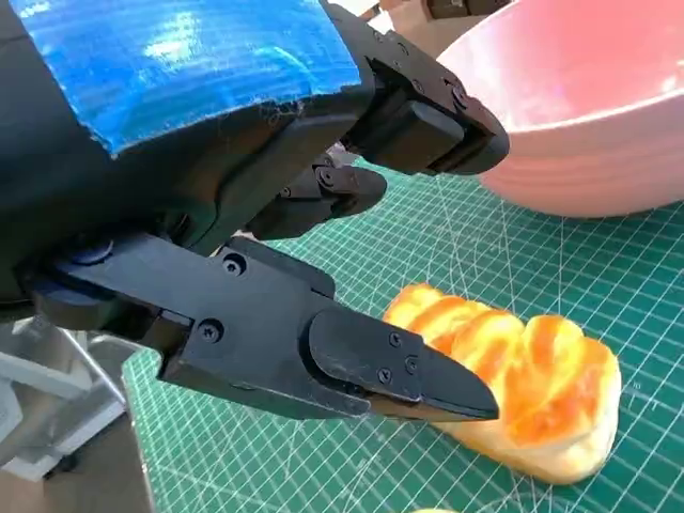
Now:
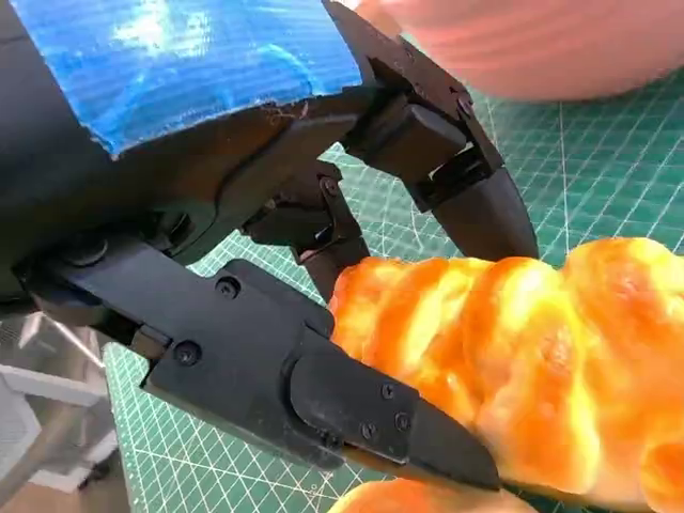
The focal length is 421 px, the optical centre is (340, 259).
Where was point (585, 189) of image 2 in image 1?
[575, 299]
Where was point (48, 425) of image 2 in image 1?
[29, 413]
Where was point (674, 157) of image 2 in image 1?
[648, 287]
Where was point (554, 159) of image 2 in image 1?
[552, 265]
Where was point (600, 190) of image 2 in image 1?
[586, 303]
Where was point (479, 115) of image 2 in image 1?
[492, 206]
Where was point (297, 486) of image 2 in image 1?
out of view
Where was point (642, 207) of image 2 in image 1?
[618, 325]
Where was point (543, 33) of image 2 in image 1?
[556, 179]
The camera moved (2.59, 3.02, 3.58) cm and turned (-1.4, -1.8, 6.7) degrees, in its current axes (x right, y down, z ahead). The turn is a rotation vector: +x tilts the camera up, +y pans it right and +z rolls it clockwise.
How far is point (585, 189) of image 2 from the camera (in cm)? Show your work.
In image 1: (575, 299)
Lens distortion: small
Corrected for the turn = (575, 299) rotated by (1.4, 1.8, -6.7) degrees = (595, 260)
Parallax in y = 260 - 189 = 71 px
Pixels from centre = 260 - 259 = 1 px
Depth = (focal length * move down - pixels from centre * move ahead) / parallax = (421 * 3.02 - 1 * 3.58) / 71 = (1271.42 - 3.58) / 71 = 1267.84 / 71 = 17.9 cm
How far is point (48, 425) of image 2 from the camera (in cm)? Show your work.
In image 1: (29, 413)
Lens distortion: small
Corrected for the turn = (29, 413) rotated by (1.4, 1.8, -6.7) degrees = (70, 432)
Parallax in x = 70 - 48 = 22 px
Pixels from centre = 70 - 340 = -270 px
Depth = (focal length * move right - pixels from centre * move ahead) / parallax = (421 * 2.59 - (-270) * 3.58) / 22 = (1090.39 - (-966.6)) / 22 = 2056.99 / 22 = 93.5 cm
